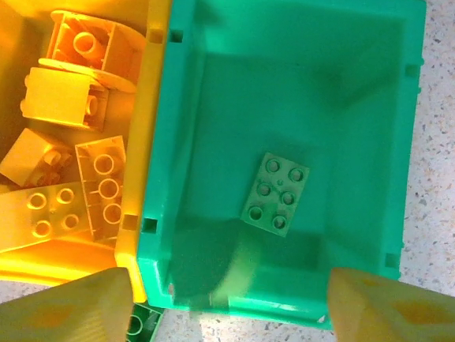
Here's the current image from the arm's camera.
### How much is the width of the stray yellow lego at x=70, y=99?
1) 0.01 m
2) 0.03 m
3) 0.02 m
2

